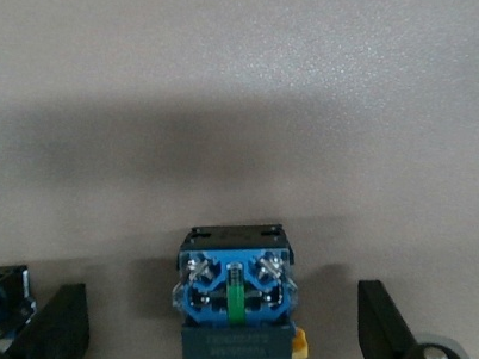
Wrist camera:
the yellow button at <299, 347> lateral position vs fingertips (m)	0.025 right
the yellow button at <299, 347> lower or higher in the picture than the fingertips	lower
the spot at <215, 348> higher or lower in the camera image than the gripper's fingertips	lower
